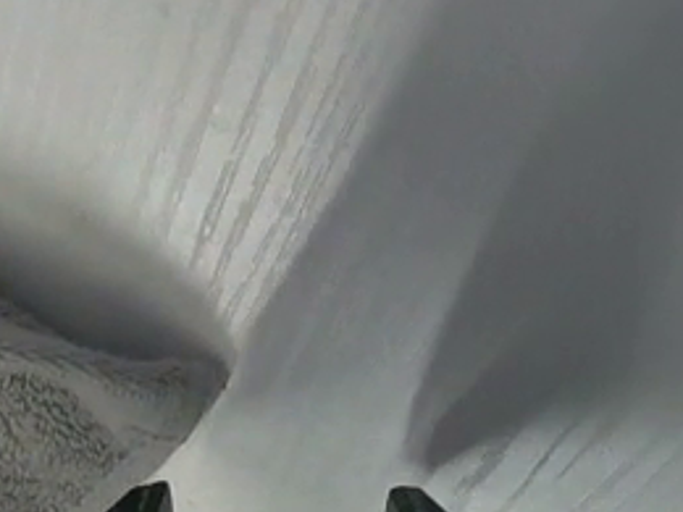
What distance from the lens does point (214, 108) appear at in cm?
13.3

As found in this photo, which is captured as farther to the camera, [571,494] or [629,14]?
[571,494]

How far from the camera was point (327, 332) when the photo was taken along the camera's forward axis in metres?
0.145

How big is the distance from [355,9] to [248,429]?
0.220ft

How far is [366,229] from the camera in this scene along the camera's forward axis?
13.6cm

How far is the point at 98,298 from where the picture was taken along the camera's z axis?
15.3 centimetres

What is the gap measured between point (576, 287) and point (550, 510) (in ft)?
0.123

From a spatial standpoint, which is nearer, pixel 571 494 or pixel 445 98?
pixel 445 98

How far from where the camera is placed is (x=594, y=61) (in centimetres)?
11.8

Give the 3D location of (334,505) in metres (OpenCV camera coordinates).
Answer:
(-0.001, 0.040, 0.161)

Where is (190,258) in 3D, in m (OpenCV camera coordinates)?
(-0.021, 0.001, 0.145)

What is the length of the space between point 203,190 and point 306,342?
0.026 metres

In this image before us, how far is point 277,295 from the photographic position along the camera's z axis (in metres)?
0.144

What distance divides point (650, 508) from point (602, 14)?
69mm

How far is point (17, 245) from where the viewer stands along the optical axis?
6.01 inches

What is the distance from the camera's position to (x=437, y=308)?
13.8 centimetres

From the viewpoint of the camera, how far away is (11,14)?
5.30 inches

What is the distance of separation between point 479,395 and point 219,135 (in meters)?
0.050

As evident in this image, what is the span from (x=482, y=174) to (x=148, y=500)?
5.9cm

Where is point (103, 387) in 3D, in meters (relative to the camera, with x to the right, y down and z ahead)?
(-0.035, 0.020, 0.151)
